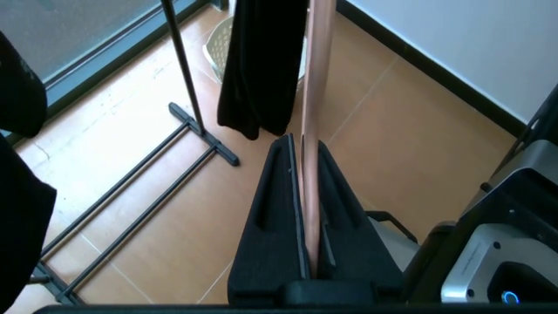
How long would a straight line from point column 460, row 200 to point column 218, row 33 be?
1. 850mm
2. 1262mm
2
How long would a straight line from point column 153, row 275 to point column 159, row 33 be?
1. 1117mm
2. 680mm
1
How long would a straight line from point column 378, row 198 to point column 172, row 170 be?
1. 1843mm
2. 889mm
2
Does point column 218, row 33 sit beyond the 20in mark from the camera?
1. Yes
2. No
1
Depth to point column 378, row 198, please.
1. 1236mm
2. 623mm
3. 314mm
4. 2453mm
1
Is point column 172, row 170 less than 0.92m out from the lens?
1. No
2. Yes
1
